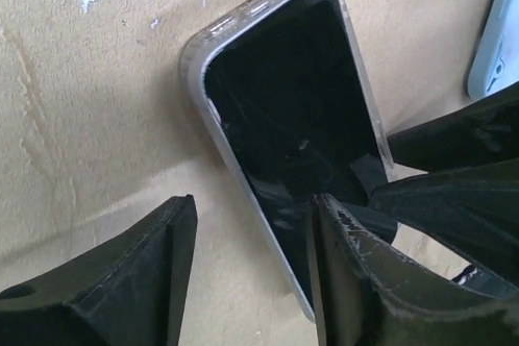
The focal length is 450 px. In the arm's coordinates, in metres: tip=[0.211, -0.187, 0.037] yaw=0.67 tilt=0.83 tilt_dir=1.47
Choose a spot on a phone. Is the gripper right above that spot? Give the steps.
Phone: pixel (276, 87)
Spot straight below the gripper: (203, 174)
Offset right in the picture ≈ 0.024 m
Offset up in the picture ≈ 0.033 m
Picture right, in the arm's axes = (cos(yaw), sin(yaw)) = (cos(0.67), sin(0.67)) = (0.784, 0.621)
Picture up, in the arm's axes = (-sin(yaw), cos(yaw)) = (-0.621, 0.784)
Move = offset right × picture right + offset up × picture up = 0.024 × (0.784, 0.621) + 0.033 × (-0.621, 0.784) = (-0.002, 0.041) m
New position = tip + move = (0.211, -0.187) + (-0.002, 0.041) = (0.209, -0.146) m
Distance to move = √((-0.002)² + 0.041²) = 0.041 m
Lined up (within 0.02 m)? 0.041 ≥ 0.02, so no
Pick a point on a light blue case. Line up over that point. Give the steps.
Light blue case: pixel (518, 35)
Spot straight below the gripper: (203, 174)
Offset right in the picture ≈ 0.234 m
Offset up in the picture ≈ 0.043 m
Picture right, in the arm's axes = (cos(yaw), sin(yaw)) = (cos(0.67), sin(0.67)) = (0.784, 0.621)
Picture up, in the arm's axes = (-sin(yaw), cos(yaw)) = (-0.621, 0.784)
Move = offset right × picture right + offset up × picture up = 0.234 × (0.784, 0.621) + 0.043 × (-0.621, 0.784) = (0.157, 0.179) m
New position = tip + move = (0.211, -0.187) + (0.157, 0.179) = (0.368, -0.008) m
Distance to move = √(0.157² + 0.179²) = 0.238 m
Already lined up (within 0.02 m)? 0.238 ≥ 0.02, so no
